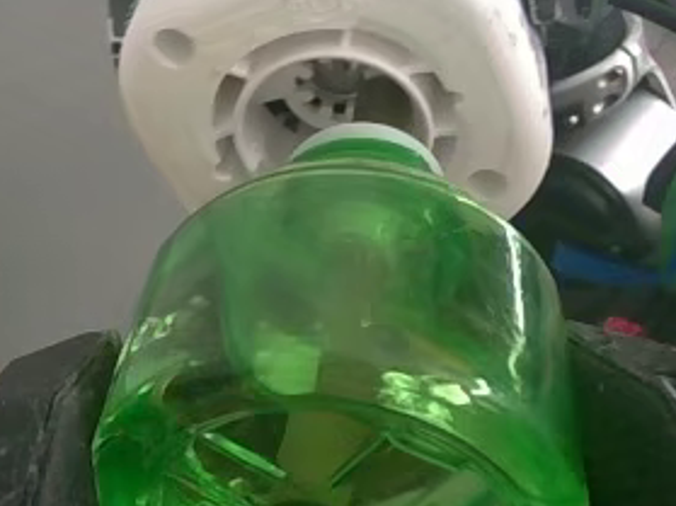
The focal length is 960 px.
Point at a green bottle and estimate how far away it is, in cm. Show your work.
Location: (338, 461)
Edge pixels: (100, 423), (565, 360)
Size in the image = sqrt((565 - 100)**2 + (423 - 360)**2) = 469 px
Actual size ~ 4.1 cm
Depth = focal length * actual size / size in the image = 960 * 4.1 / 469 = 8.4 cm
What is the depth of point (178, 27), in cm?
11.4
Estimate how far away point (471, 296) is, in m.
0.08
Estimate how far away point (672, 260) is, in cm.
30.0
